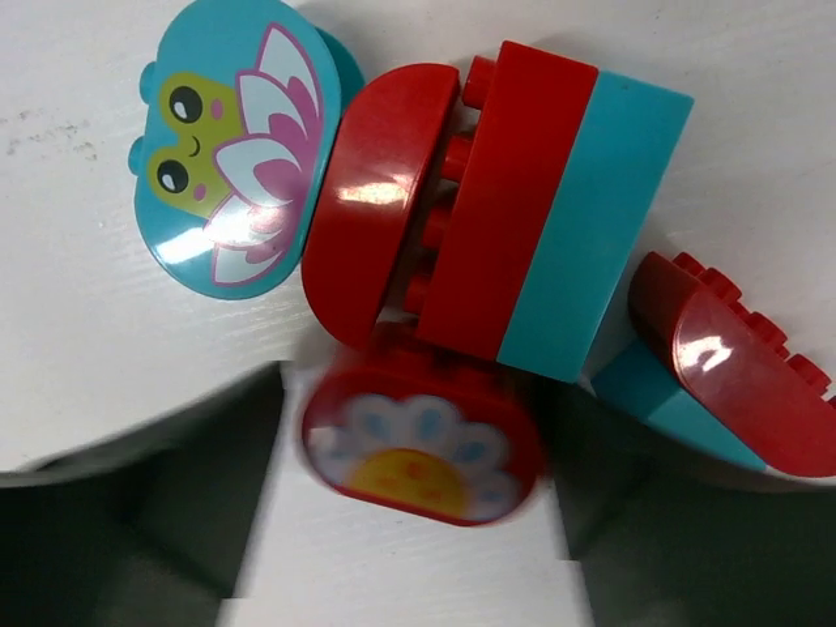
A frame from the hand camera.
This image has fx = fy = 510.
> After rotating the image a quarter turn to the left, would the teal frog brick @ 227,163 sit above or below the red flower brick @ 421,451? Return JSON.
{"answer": "below"}
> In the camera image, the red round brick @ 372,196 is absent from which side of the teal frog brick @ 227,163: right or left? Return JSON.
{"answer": "left"}
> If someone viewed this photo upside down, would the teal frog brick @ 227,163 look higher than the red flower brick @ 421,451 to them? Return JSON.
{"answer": "no"}
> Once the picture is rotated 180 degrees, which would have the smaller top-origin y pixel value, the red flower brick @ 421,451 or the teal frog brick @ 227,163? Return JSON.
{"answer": "the red flower brick"}
